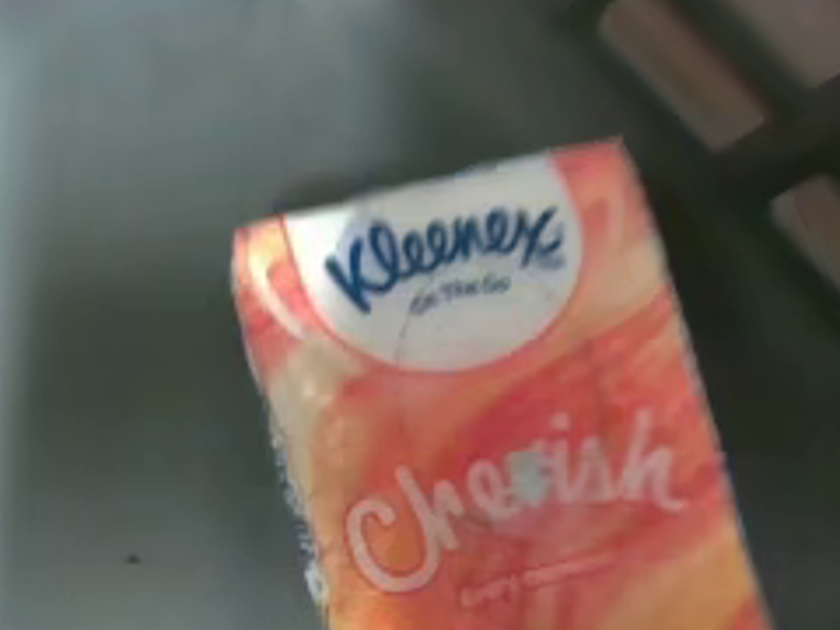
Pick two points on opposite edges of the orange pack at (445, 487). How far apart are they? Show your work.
Actual size ≈ 5.2 cm
Edge pixels: (305, 526), (706, 415)
Size in the image = √((706 - 305)² + (526 - 415)²) = 416 px
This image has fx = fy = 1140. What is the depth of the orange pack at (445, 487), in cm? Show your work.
Depth = focal length · actual size / size in the image = 1140 · 5.2 / 416 = 14.2 cm
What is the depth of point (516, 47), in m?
0.170
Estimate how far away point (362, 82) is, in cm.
16.8
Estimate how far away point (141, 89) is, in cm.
16.3
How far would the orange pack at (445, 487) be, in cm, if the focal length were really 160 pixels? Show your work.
Depth = focal length · actual size / size in the image = 160 · 5.2 / 416 = 2.0 cm
